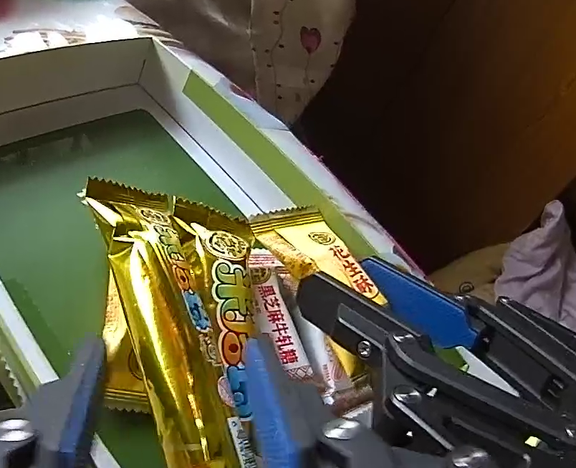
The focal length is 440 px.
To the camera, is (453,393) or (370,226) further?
(370,226)

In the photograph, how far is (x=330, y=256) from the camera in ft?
0.579

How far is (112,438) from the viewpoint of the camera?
0.421 feet

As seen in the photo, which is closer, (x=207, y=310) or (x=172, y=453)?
(x=172, y=453)

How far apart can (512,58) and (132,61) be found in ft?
2.544

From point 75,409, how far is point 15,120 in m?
0.168

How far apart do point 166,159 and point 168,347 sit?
13.0 cm

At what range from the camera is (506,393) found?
0.354 feet

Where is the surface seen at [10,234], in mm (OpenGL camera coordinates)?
(-110, 0, -151)

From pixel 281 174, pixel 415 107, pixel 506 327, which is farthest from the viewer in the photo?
pixel 415 107

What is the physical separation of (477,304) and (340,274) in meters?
0.060

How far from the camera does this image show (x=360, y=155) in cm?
100.9

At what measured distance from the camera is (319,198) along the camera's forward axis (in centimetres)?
20.7

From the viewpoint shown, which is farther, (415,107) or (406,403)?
(415,107)

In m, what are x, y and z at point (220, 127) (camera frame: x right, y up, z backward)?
(-0.034, 0.056, -0.226)

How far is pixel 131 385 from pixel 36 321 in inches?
1.71

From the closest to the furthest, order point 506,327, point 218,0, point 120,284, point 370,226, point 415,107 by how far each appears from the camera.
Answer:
point 120,284
point 506,327
point 370,226
point 218,0
point 415,107

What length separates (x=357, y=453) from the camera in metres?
0.074

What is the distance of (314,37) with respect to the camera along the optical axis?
0.621m

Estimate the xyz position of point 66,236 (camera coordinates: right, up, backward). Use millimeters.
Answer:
(-90, -1, -165)

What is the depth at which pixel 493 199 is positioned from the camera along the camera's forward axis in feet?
2.876

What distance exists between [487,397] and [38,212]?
17.9cm

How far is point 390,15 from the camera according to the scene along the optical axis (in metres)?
0.750
